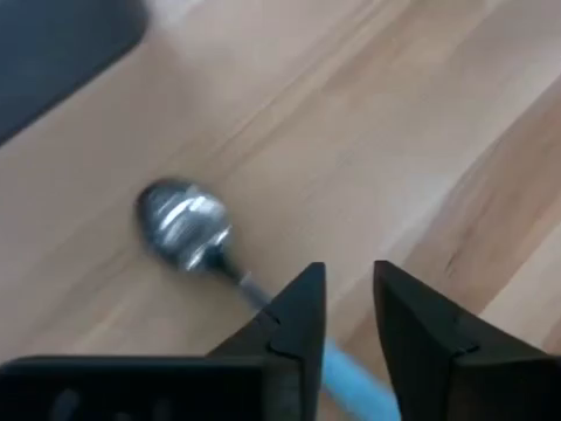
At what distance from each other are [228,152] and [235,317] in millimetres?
66

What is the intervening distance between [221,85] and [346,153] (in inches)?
2.39

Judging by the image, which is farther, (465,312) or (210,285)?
(210,285)

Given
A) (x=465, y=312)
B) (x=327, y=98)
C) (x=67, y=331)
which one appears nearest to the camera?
(x=465, y=312)

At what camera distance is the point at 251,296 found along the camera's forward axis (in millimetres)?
146

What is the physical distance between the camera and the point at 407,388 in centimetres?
7.5

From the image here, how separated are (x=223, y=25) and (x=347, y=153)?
80mm

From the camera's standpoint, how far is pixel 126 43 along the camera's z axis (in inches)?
6.36

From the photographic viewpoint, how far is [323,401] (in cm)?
13.8

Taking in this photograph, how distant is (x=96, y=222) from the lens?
0.152 meters

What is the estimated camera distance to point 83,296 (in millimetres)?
146

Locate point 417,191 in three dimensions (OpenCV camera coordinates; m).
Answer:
(0.059, -0.008, 0.156)

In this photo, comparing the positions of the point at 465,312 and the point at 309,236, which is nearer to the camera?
the point at 465,312

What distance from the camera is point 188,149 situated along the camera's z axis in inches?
6.27

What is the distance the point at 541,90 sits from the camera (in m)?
0.168

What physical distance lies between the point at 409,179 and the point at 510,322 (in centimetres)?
7.2

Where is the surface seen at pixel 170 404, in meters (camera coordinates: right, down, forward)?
(-0.010, 0.018, 0.037)
